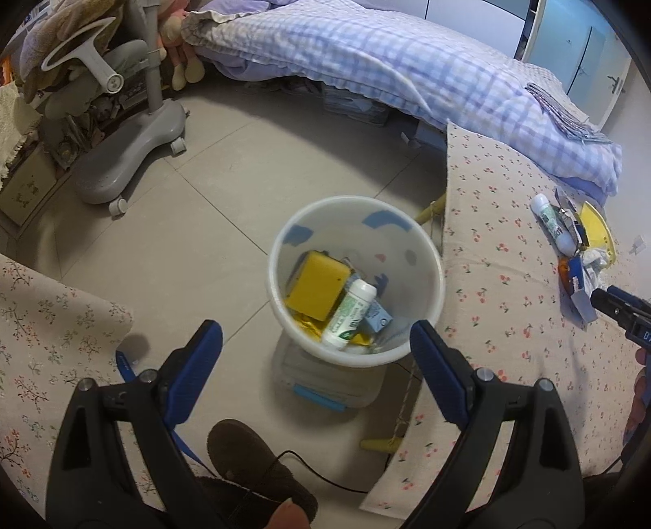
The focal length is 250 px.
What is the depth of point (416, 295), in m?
0.290
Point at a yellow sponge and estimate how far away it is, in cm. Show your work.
Location: (320, 280)
Endpoints: (302, 313), (331, 258)
Apparent size = √((331 - 302)² + (313 - 258)²) = 62 px
Physical size ≈ 8.7 cm
Distance = focal length × physical size / apparent size = 250 × 8.7 / 62 = 35.1 cm
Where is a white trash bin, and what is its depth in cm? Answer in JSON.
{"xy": [383, 243], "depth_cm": 32.4}
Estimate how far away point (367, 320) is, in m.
0.341
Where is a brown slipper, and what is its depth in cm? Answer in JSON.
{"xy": [240, 456], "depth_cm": 30.2}
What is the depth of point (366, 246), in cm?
34.6
